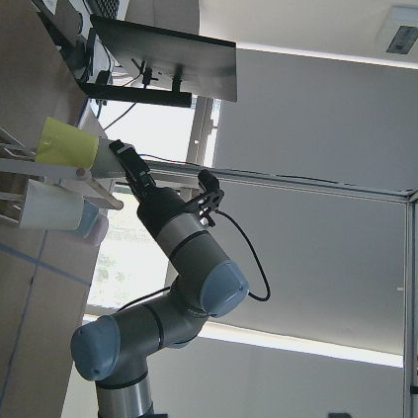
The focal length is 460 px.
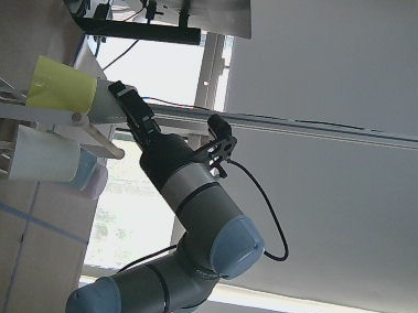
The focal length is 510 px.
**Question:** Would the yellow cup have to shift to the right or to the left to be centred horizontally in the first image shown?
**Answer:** right

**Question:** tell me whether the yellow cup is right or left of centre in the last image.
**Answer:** left

